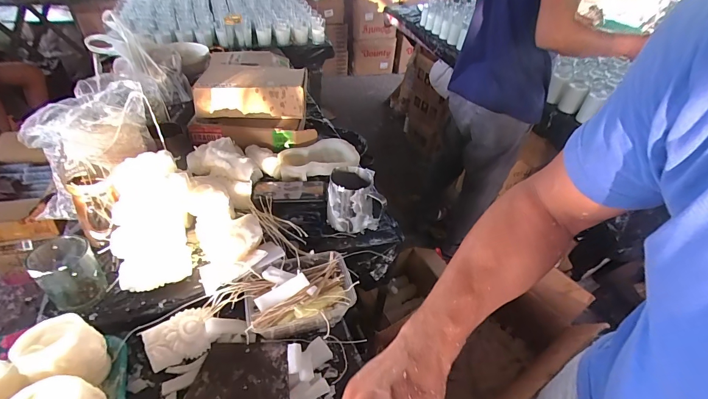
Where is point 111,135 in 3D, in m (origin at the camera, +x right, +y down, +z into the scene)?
(-0.420, -0.110, 0.601)

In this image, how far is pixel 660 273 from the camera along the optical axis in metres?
0.236

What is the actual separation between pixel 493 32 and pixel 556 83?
1.368ft

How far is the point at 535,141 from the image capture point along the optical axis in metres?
1.541

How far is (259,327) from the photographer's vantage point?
0.506 m

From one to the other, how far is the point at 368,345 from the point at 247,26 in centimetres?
123.6

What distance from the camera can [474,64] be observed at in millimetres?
1181

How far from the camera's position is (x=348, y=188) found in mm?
626

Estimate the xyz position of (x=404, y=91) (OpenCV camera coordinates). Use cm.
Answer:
(35.7, -75.8, 243.6)

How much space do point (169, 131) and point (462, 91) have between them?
960 millimetres

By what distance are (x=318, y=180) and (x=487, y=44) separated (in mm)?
763

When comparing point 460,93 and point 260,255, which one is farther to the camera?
point 460,93

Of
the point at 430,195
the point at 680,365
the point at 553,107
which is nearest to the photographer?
the point at 680,365

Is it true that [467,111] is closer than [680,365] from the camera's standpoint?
No

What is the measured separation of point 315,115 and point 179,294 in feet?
2.145

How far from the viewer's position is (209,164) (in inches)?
26.32

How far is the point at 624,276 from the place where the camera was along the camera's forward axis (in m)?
1.432

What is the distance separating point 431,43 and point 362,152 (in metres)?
0.773

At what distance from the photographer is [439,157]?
159.0cm

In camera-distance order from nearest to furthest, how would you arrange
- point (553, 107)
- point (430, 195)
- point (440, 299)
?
point (440, 299) → point (553, 107) → point (430, 195)

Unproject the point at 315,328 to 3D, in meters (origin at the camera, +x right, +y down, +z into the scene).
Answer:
(-0.064, 0.212, 0.572)

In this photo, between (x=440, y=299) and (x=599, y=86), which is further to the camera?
(x=599, y=86)

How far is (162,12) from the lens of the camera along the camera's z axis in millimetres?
1365
